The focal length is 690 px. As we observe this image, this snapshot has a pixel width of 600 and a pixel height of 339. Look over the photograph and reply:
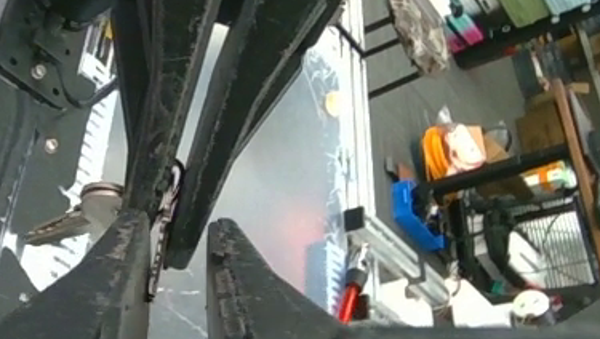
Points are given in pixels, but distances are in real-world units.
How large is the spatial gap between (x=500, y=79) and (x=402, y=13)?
4.08 meters

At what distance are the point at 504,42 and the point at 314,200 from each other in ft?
13.16

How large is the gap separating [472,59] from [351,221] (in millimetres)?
3883

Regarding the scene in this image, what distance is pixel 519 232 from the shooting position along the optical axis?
3.85 meters

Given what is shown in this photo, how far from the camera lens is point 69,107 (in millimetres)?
499

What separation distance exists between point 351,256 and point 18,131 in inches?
19.15

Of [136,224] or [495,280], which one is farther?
[495,280]

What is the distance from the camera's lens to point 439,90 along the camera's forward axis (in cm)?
432.2

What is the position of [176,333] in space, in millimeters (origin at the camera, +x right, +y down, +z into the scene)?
(-97, 128, 536)

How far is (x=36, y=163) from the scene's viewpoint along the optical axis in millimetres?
458

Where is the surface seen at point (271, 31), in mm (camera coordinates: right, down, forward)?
(-6, -29, 144)

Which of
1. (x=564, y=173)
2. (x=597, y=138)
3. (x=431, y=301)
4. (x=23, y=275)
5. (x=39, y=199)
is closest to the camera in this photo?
(x=23, y=275)

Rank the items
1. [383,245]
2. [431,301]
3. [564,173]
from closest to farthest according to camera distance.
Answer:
[383,245] < [431,301] < [564,173]

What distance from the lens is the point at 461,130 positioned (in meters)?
3.77

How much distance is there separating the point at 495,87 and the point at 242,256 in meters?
5.71

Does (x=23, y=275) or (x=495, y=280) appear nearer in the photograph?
(x=23, y=275)

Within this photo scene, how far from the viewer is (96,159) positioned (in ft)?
1.68

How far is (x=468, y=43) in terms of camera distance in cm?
451.0

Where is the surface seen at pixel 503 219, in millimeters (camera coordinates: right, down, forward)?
(996, 248, 3691)

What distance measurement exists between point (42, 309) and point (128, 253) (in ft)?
0.08

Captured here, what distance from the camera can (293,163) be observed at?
0.80m

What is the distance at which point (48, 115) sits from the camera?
0.48 m

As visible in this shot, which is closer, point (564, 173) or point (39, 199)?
point (39, 199)
